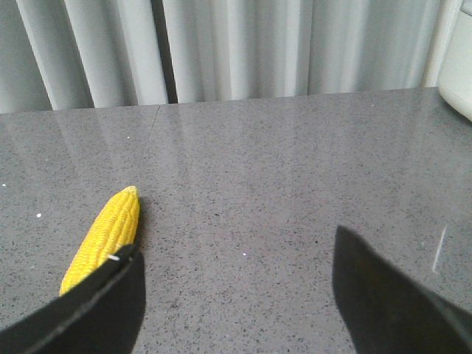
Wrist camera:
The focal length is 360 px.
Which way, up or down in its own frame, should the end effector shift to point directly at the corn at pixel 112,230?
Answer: down
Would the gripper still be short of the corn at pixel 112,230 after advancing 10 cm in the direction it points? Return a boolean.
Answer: true
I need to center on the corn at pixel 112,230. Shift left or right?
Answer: left
